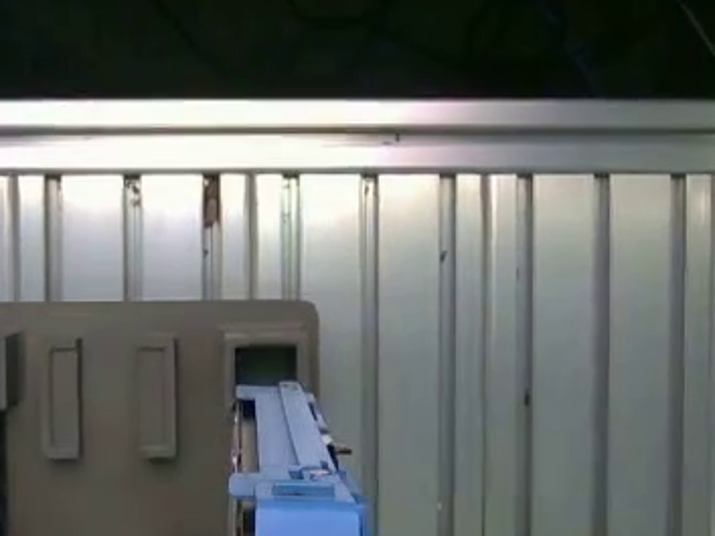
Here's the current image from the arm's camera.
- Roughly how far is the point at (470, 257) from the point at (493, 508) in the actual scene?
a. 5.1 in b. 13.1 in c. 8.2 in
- a
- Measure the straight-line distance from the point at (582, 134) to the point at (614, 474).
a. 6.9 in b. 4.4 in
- a
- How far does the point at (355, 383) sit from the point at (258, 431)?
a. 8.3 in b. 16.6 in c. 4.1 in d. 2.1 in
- a
